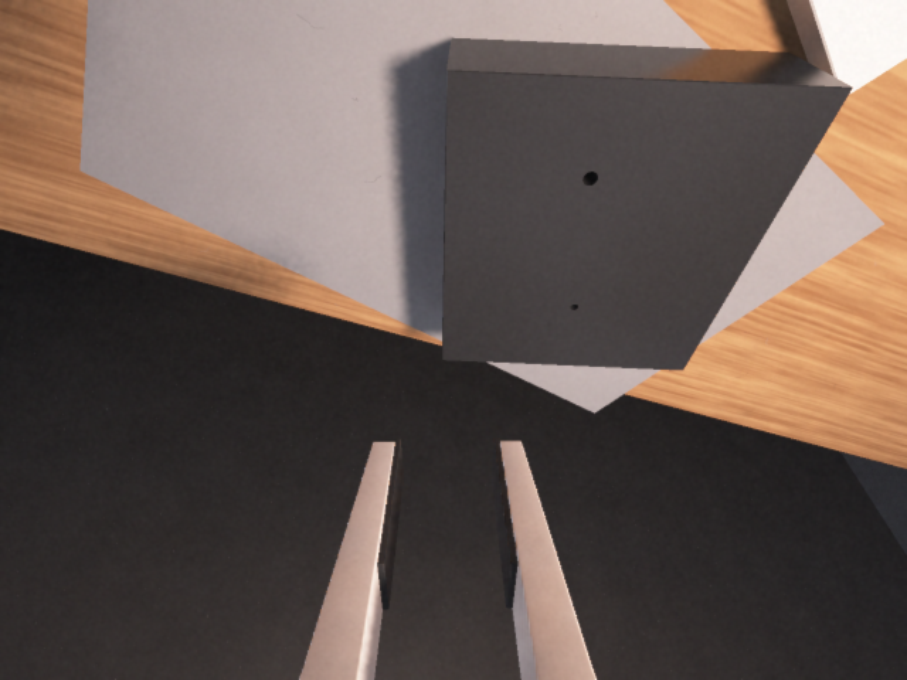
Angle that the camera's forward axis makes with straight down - 45°
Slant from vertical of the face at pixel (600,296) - 90°
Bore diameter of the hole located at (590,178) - 0.007 m
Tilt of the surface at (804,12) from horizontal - 90°
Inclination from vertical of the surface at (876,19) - 90°
